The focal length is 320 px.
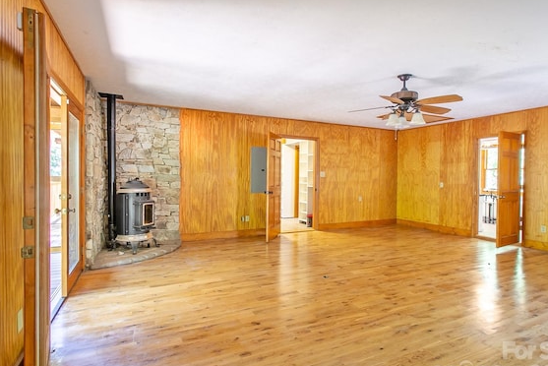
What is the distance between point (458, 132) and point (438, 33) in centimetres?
492

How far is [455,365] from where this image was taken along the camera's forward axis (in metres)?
2.11

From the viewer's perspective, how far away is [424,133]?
7735mm

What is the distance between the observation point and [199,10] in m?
2.50

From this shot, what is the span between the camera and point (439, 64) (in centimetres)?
345

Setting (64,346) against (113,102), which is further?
(113,102)

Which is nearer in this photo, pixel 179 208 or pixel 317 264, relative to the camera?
pixel 317 264

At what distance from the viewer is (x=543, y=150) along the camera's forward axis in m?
5.52

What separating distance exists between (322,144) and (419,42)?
455 centimetres

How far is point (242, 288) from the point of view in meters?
3.61

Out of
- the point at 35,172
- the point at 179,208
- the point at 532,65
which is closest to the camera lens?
the point at 35,172

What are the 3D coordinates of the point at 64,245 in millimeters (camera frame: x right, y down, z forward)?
(-2147, 646, 3399)

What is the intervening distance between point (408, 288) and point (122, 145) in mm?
5063

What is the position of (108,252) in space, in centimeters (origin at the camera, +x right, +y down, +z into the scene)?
(-243, 103, 485)

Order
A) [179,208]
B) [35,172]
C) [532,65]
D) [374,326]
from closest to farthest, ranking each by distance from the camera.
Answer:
[35,172]
[374,326]
[532,65]
[179,208]

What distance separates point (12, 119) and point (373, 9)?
2.51 m

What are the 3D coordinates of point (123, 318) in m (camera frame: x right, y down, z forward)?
(-1.33, 1.20, 2.89)

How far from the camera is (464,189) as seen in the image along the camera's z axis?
6.78 meters

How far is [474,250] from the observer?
17.7ft

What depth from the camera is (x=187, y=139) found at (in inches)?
245

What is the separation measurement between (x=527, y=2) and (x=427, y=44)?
0.83m

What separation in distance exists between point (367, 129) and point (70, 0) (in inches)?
264

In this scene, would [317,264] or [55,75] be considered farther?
[317,264]
